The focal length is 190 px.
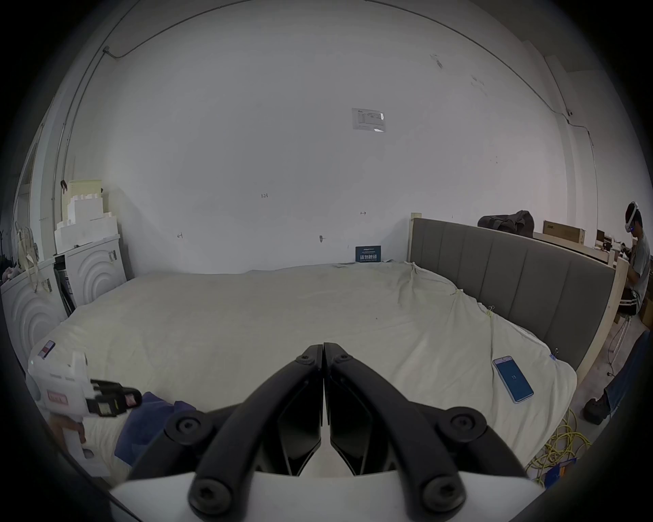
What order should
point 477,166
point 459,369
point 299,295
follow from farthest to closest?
point 477,166 → point 299,295 → point 459,369

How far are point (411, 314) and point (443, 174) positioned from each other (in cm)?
114.5

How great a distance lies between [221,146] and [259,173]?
33.1 cm

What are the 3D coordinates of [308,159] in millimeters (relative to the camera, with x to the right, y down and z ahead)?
(-111, -615, 1056)

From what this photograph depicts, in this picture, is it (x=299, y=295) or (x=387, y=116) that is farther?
(x=387, y=116)

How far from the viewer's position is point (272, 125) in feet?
3.171

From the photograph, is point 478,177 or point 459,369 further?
point 478,177

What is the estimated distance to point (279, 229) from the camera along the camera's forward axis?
115.0cm

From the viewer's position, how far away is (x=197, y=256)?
112.4 centimetres

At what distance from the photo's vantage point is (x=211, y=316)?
0.611 meters

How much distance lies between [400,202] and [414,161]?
0.315 m

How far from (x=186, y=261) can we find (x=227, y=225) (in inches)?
16.63

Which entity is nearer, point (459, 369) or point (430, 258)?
point (459, 369)

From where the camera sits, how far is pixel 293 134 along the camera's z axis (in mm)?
1001

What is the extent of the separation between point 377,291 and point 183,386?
2.445 feet

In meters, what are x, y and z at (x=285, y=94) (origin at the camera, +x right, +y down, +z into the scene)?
(-0.265, -1.059, 0.910)

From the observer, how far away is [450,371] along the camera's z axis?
1.161 ft

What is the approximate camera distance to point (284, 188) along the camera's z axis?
3.569ft

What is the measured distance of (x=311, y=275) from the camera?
1.024 metres

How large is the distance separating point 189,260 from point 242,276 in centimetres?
47.6

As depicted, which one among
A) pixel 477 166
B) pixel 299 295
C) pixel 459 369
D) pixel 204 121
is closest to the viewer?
pixel 459 369

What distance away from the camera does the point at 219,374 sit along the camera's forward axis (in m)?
0.370

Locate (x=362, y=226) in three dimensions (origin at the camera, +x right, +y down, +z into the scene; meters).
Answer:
(0.228, -0.225, 1.204)
